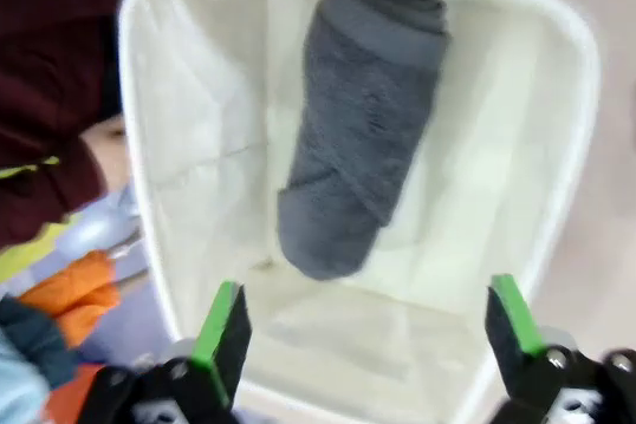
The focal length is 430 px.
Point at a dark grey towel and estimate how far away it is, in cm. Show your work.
Pixel: (362, 128)
Edges: (301, 118), (416, 146)
Apparent size = sqrt((416 - 301)^2 + (146 - 118)^2) = 118 px
Physical size ≈ 7.2 cm
Distance from the camera = focal length * physical size / apparent size = 430 * 7.2 / 118 = 26.2 cm
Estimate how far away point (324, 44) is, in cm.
23.2
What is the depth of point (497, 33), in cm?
25.9
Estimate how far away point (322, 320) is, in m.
0.345
